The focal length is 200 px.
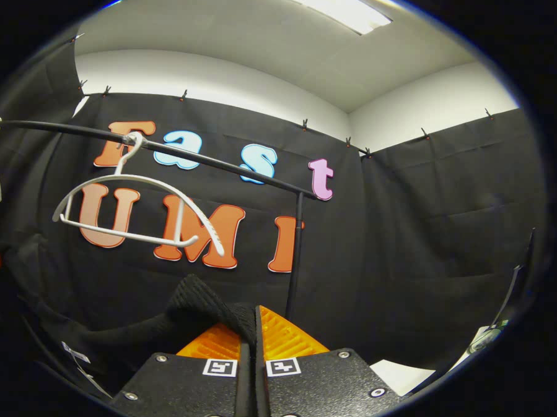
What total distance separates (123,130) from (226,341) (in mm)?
1120

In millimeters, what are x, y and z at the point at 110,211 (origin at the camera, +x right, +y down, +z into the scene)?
(-746, 10, 654)

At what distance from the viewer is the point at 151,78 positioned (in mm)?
1062

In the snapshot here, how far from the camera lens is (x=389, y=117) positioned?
159.4 centimetres

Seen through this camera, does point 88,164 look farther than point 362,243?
No

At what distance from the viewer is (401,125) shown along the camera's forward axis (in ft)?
4.799

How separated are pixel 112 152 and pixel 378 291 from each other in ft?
5.663

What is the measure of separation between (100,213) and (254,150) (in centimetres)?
86.5

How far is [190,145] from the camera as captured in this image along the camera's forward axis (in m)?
0.865

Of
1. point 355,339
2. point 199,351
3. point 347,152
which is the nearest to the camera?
point 199,351

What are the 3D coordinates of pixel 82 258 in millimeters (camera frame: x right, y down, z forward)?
(-840, 252, 510)

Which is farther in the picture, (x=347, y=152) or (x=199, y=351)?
(x=347, y=152)

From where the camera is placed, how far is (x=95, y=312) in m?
0.462

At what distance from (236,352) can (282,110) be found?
6.304ft

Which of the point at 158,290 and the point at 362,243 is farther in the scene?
the point at 362,243

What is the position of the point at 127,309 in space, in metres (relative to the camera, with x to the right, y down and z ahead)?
(-0.632, 0.506, 0.560)

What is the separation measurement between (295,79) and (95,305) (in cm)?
263.3

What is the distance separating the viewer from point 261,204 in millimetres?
959

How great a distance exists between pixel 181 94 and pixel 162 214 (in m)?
0.945

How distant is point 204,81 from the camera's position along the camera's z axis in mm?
1300

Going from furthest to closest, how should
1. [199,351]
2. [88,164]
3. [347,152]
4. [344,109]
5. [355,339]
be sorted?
[344,109] > [347,152] > [355,339] > [88,164] > [199,351]

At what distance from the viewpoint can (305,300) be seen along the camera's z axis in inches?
36.69

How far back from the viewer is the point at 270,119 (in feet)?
3.654
